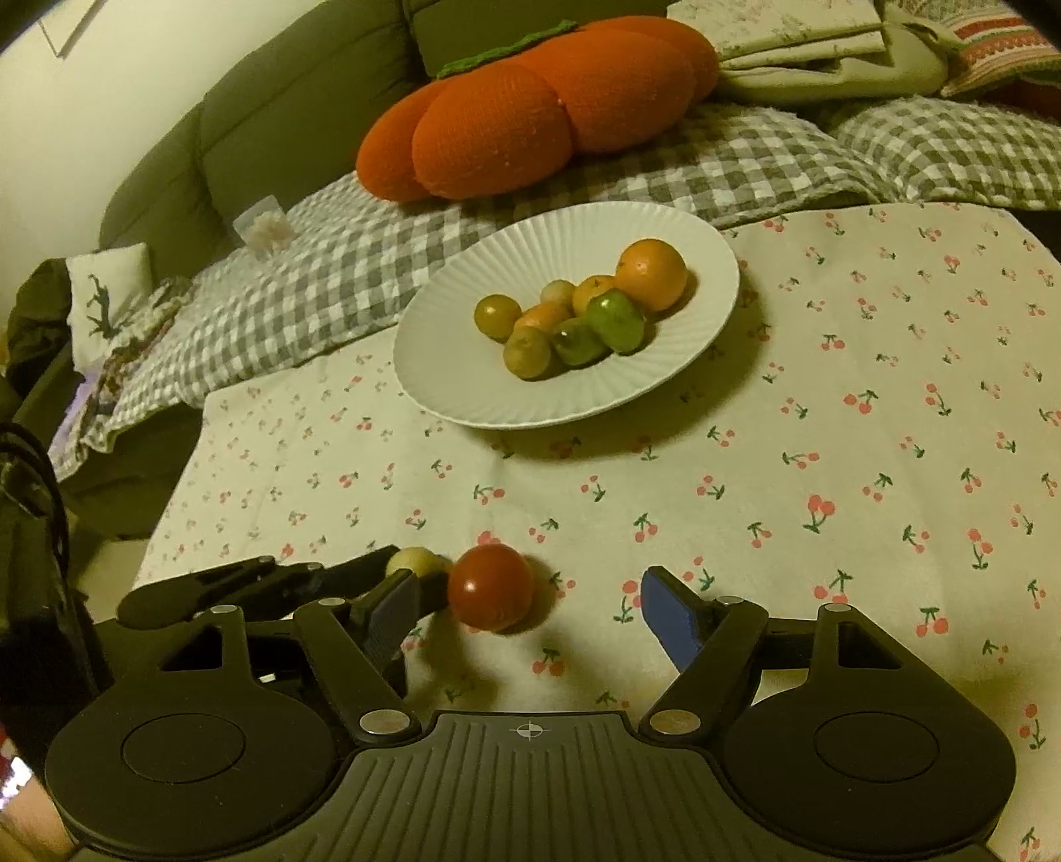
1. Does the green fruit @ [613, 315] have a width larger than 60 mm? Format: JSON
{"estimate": false}
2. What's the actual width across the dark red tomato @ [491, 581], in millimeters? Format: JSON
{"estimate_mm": 36}
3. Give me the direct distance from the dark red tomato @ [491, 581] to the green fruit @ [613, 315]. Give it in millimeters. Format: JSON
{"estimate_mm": 141}
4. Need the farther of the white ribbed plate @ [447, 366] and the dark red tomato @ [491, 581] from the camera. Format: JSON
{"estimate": "white ribbed plate"}
